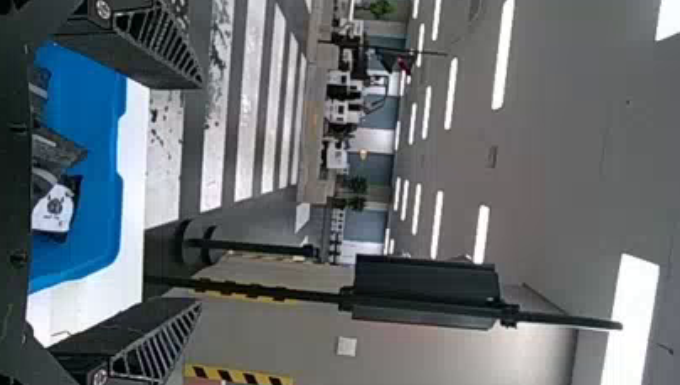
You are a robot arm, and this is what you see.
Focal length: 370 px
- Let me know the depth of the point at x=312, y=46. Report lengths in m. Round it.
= 6.52
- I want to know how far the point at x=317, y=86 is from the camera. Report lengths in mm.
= 7228
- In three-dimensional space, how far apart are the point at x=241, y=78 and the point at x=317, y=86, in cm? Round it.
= 415
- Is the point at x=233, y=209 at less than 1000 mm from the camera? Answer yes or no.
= No.
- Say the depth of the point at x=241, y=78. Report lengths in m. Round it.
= 3.25
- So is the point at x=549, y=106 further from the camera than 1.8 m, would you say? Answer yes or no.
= Yes.
